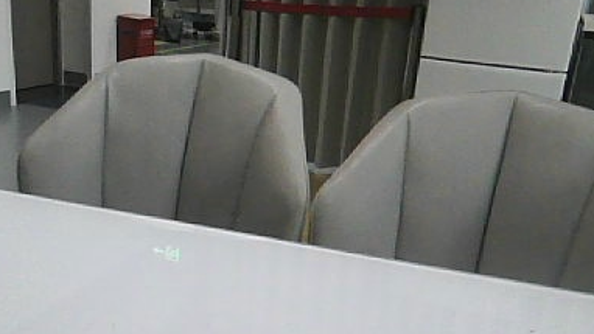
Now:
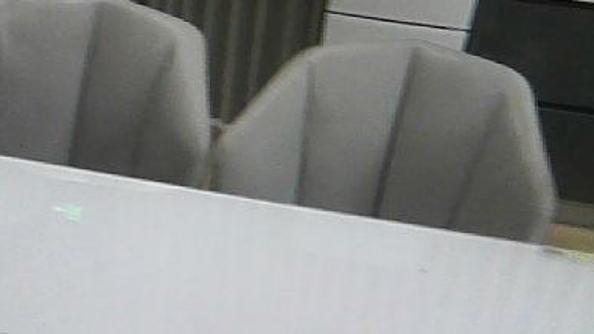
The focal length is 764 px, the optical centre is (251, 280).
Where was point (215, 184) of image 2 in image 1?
[314, 236]
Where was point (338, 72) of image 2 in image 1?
[436, 124]
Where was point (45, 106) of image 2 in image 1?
[151, 160]
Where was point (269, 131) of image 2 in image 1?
[367, 183]
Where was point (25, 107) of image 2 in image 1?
[132, 162]
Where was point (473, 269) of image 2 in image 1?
[583, 327]
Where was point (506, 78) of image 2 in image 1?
out of view
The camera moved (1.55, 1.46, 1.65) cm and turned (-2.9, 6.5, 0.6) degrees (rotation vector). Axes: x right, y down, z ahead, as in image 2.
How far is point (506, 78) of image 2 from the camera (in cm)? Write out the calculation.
In image 1: out of view, so can't triangulate
Depth: about 111.0 cm
